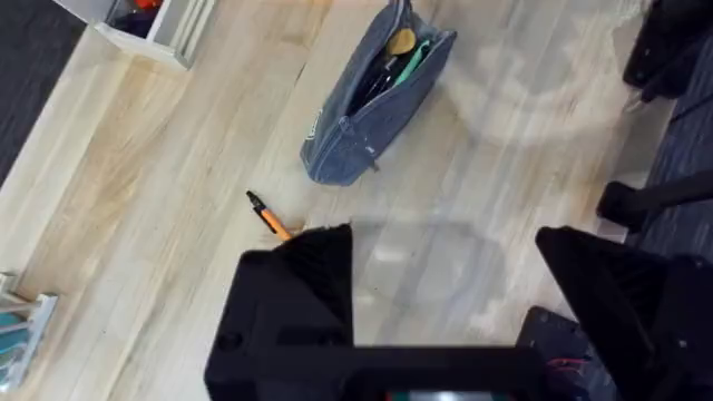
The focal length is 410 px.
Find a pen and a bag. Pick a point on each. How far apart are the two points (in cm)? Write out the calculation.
Pen: pixel (261, 209), depth ≈ 50.8 cm
Bag: pixel (354, 128), depth ≈ 43.5 cm
Gap in the image plane ≈ 14.6 cm
Depth gap = 50.8 - 43.5 = 7.3 cm
Distance = √(gap in the image plane² + depth gap²) = √(14.6² + 7.3²) = 16.3 cm
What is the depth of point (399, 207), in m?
0.504
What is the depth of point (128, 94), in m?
0.553
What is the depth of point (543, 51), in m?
0.515
